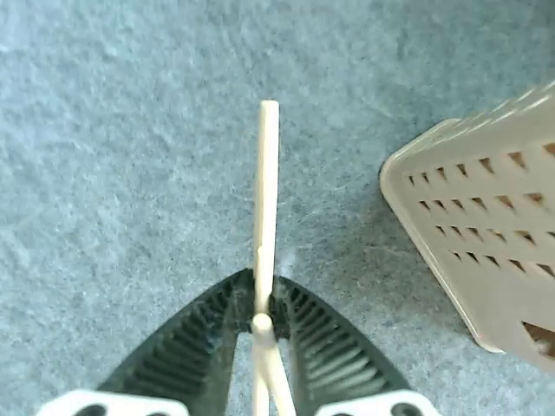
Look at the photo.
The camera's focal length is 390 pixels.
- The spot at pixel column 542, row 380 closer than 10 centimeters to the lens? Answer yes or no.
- No.
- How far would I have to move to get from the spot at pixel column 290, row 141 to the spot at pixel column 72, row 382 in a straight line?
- 177 millimeters or so.
